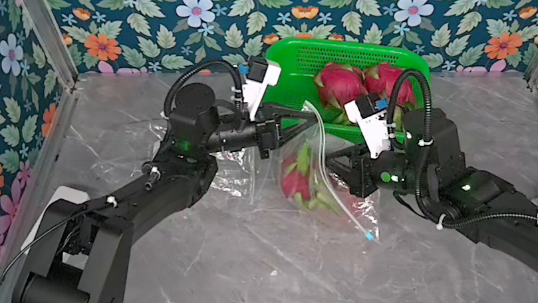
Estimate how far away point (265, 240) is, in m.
0.948
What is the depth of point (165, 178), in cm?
63.9
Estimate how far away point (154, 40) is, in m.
1.172
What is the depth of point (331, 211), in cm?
77.3
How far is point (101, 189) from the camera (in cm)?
101.4
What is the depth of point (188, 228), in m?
0.962
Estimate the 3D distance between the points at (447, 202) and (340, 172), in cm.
19.0
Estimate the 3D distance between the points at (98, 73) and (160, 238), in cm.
50.8
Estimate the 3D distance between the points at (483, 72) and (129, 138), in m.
0.901
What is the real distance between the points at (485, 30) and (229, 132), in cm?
74.5
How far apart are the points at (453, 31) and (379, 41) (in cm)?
17.6
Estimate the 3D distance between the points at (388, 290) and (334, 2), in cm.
61.7
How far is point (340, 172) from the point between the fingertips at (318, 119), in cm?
9.0
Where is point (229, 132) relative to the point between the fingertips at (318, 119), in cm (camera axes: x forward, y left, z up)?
-3.6, 13.6, -1.9
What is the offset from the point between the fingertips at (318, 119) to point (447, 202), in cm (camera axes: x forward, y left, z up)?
-16.1, -14.8, -10.4
